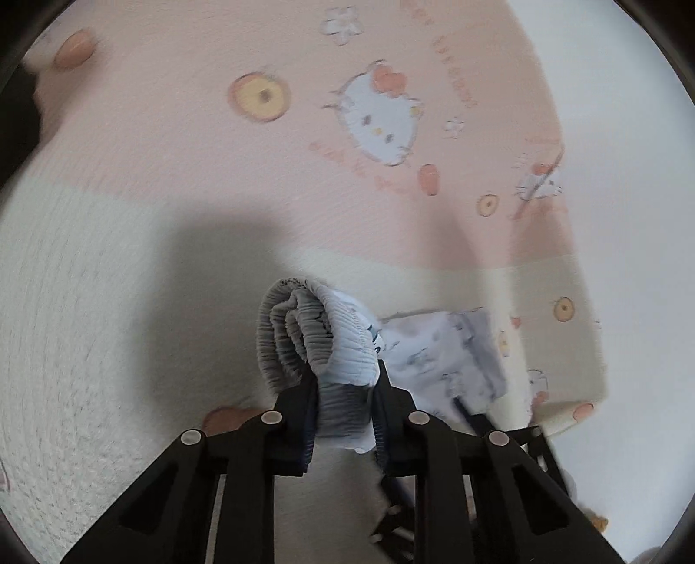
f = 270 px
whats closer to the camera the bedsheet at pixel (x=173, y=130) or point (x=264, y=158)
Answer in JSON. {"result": "bedsheet at pixel (x=173, y=130)"}
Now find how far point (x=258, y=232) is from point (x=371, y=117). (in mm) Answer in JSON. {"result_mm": 264}
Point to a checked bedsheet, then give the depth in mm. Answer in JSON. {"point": null, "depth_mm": null}
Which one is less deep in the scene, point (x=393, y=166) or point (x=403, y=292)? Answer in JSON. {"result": "point (x=403, y=292)"}
